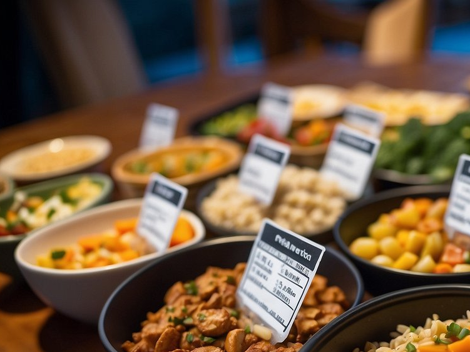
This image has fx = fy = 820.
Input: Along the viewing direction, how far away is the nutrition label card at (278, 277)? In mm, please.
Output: 545 mm.
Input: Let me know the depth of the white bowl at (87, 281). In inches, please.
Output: 23.6 in.
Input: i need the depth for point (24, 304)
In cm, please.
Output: 68.7 cm.
